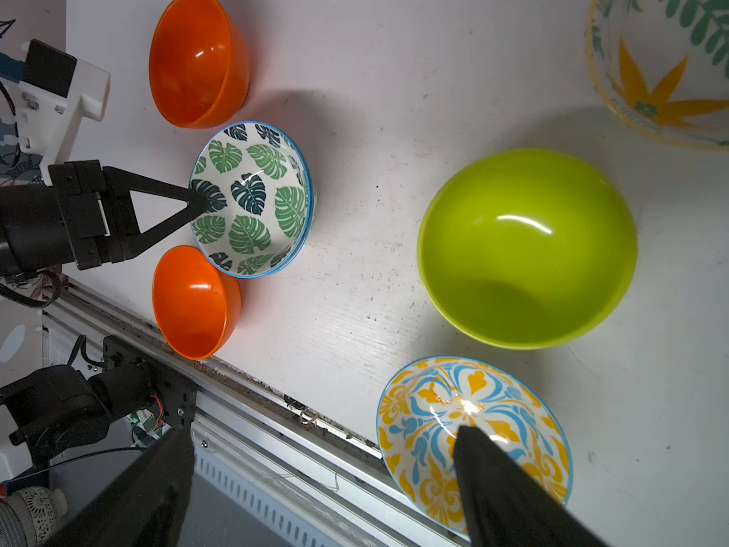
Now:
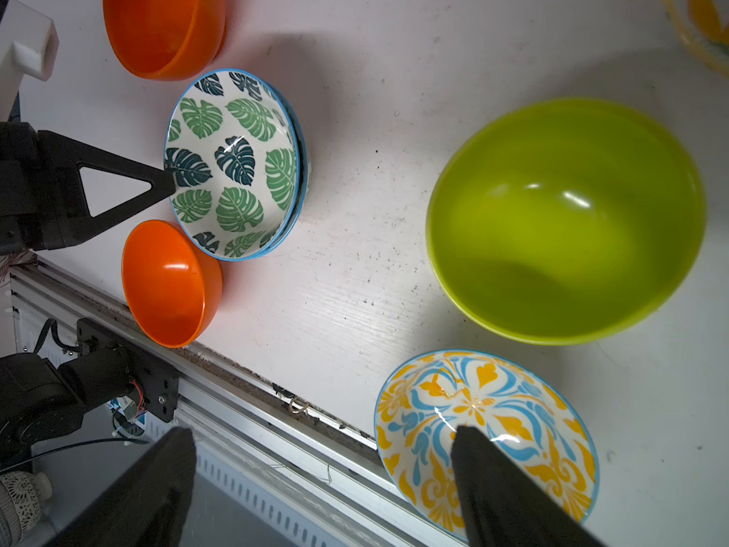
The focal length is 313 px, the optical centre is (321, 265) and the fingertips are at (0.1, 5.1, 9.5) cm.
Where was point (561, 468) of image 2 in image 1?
[543, 464]
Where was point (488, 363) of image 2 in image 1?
[477, 370]
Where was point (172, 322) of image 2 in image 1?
[195, 337]
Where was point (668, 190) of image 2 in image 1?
[608, 220]
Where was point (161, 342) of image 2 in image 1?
[184, 355]
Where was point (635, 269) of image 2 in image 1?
[590, 284]
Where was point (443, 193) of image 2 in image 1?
[433, 222]
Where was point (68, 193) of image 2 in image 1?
[126, 216]
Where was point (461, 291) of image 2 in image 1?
[450, 305]
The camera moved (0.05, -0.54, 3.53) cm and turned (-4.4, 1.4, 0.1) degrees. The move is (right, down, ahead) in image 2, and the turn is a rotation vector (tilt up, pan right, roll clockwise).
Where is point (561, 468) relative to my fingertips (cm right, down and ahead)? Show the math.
In image 1: (543, 464)
Lens distortion: small
With the camera's turn undone = (543, 464) rotated by (4.4, -1.4, -0.1) degrees = (523, 429)
Parallax in y = 429 - 468 = -39 px
Pixels from centre = 429 - 265 = 164 px
Depth = (focal length · move down - pixels from centre · move ahead) / parallax = (313 · (-0.54) - 164 · 3.53) / (-39) = (-169.02 - 578.92) / (-39) = -747.94 / (-39) = 19.2 cm
Right of the camera ≈ 14.7 cm
Down from the camera ≈ 11.6 cm
From the fingertips = (right, down, depth) - fingertips = (14.7, 11.6, 19.2) - (0.1, 5.1, 9.5) = (14.6, 6.5, 9.7) cm
Would the fingertips close on that exact spot? no
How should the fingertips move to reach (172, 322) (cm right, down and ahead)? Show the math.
In image 1: (195, 337)
Lens distortion: small
With the camera's turn undone = (195, 337) rotated by (4.4, -1.4, -0.1) degrees = (188, 313)
Parallax in x = 188 - 172 = 16 px
Pixels from centre = 188 - 321 = -133 px
Depth = (focal length · move right - pixels from centre · move ahead) / parallax = (313 · 0.05 - (-133) · 3.53) / 16 = (15.65 - (-469.49)) / 16 = 485.14 / 16 = 30.3 cm
Right of the camera ≈ -14.5 cm
Down from the camera ≈ 5.1 cm
From the fingertips = (right, down, depth) - fingertips = (-14.5, 5.1, 30.3) - (0.1, 5.1, 9.5) = (-14.6, 0.0, 20.8) cm
Would the fingertips close on that exact spot? no
